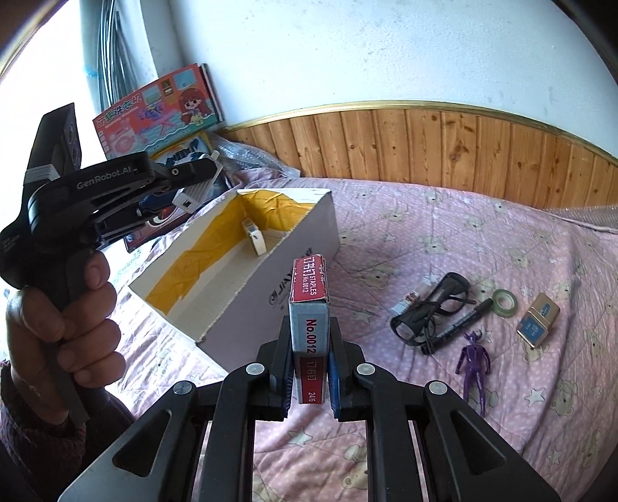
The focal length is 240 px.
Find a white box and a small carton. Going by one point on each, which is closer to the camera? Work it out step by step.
White box: pixel (252, 285), depth ≈ 24.8 cm
Small carton: pixel (309, 317), depth ≈ 8.6 cm
Compare the depths: 8.6 < 24.8
Closer: small carton
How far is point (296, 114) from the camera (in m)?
0.632
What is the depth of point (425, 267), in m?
0.362
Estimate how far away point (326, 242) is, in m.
0.387
